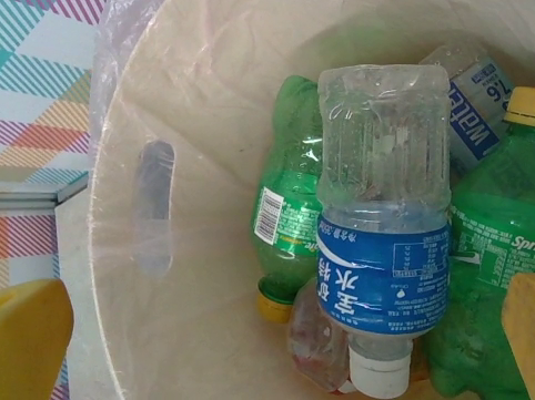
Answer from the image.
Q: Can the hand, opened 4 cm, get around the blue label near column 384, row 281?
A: no
